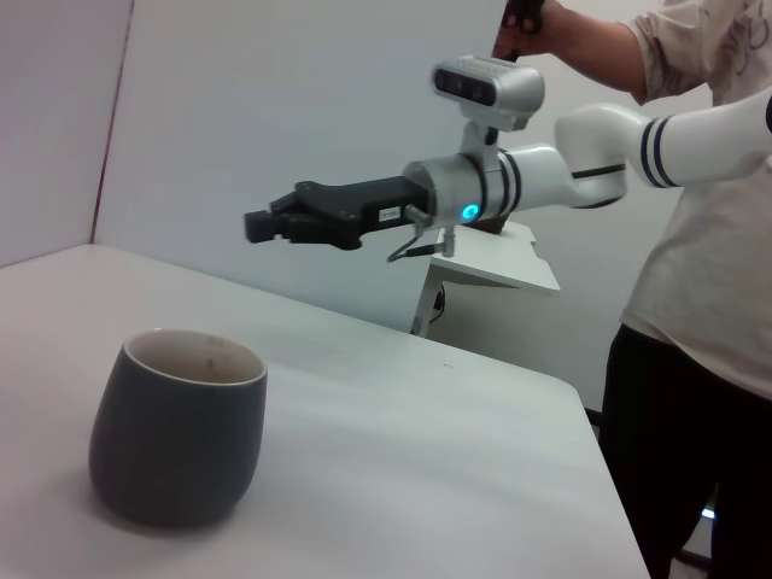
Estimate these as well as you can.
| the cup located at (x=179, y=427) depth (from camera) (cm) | 38.0 |
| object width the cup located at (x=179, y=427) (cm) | 8.9 |
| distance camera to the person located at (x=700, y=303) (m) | 0.848 |
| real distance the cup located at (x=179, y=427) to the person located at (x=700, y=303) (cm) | 66.6 |
